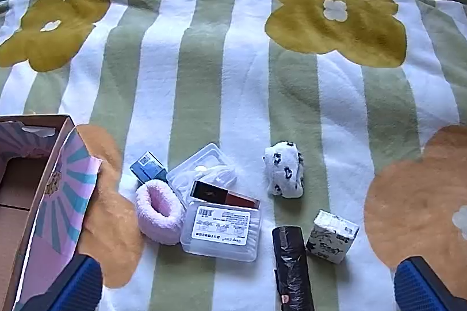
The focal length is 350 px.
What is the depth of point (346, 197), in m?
0.436
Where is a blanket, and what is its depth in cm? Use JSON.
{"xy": [438, 116], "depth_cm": 44.2}
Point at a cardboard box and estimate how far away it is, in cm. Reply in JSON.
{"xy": [7, 219], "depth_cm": 42.2}
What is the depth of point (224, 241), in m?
0.383
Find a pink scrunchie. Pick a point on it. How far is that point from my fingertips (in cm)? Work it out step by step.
Where the fingertips would meet: at (248, 256), depth ≈ 12.9 cm
Pink scrunchie: at (160, 212), depth ≈ 40.7 cm
Ahead = object depth − fingertip depth = 40.7 − 12.9 = 27.8 cm
Right of the fingertips ≈ -10.3 cm
Down from the fingertips ≈ 2.7 cm
Distance = √(ahead² + right² + down²) = √(27.8² + (-10.3)² + 2.7²) = 29.8 cm
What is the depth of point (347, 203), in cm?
43.2
